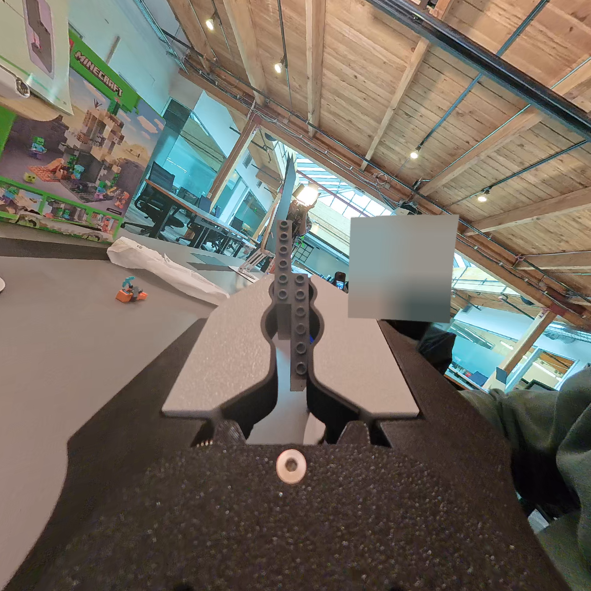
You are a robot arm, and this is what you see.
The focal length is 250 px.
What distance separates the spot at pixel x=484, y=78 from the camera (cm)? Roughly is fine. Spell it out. Two hundred fifty-two centimetres
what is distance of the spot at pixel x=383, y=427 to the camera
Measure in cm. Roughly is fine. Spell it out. Six centimetres
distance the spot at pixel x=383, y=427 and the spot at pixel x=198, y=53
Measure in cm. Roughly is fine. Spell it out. Six hundred twenty-nine centimetres
